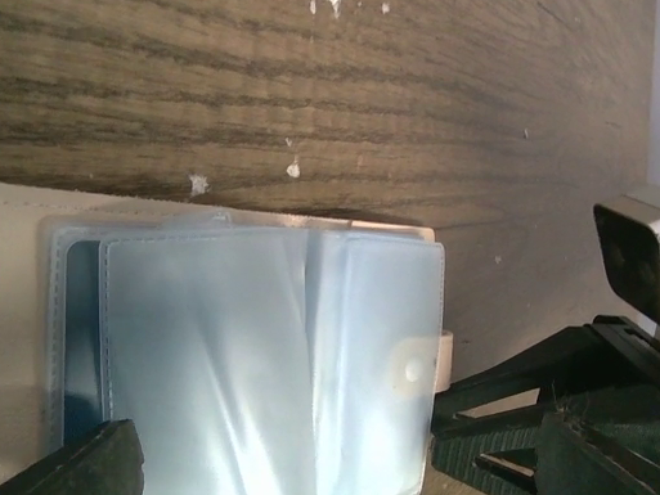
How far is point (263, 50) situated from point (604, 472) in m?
0.120

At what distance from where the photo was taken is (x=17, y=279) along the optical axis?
3.43 inches

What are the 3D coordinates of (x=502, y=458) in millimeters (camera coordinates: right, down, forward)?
(73, 89, 208)

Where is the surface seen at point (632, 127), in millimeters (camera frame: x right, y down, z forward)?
(321, -127, 532)

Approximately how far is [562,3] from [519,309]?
0.202 meters

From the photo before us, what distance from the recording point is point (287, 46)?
14.0 centimetres

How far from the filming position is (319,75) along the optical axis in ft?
0.497

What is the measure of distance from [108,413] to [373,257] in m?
0.087

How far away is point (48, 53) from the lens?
0.308 ft

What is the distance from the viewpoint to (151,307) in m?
0.098

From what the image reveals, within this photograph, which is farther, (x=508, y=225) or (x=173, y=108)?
(x=508, y=225)

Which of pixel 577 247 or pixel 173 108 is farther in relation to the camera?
pixel 577 247

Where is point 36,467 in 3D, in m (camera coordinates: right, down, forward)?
(-0.042, 0.032, 0.071)

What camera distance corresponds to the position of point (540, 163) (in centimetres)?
31.0

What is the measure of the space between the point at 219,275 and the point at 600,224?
6.11 inches

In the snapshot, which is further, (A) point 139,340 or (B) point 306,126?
(B) point 306,126

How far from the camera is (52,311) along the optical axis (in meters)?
0.091

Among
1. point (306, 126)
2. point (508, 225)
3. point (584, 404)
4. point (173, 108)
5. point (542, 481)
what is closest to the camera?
point (542, 481)

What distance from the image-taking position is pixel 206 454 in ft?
0.348

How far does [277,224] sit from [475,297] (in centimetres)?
14.0

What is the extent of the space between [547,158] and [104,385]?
302mm

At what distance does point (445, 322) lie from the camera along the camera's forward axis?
0.222m

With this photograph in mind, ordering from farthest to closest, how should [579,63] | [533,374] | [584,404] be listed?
1. [579,63]
2. [533,374]
3. [584,404]
